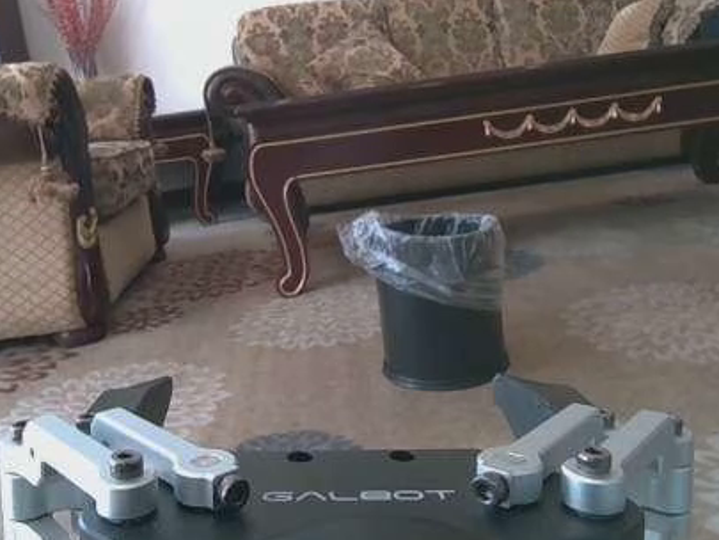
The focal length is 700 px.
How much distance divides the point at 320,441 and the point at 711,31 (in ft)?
5.555

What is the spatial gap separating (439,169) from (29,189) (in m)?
1.793

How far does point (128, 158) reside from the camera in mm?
1908

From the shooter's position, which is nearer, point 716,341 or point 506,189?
point 716,341

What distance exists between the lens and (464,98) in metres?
1.777

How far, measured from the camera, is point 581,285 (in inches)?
66.16

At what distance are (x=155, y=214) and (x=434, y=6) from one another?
73.74 inches

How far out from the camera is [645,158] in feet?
10.046

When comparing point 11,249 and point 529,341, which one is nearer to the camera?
point 529,341

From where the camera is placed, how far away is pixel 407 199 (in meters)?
2.990

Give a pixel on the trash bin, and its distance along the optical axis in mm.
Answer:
(437, 297), 1174 mm

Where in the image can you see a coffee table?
(563,114)

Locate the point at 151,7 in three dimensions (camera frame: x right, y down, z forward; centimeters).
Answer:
(-111.0, -140.2, 359.3)

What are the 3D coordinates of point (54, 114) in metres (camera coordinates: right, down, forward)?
(-0.664, -0.337, 1.455)

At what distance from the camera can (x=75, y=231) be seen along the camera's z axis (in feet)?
5.254

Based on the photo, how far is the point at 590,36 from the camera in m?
3.459

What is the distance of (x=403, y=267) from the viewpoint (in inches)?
46.47

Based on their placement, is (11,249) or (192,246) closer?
(11,249)

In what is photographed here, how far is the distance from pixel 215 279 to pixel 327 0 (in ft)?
6.240
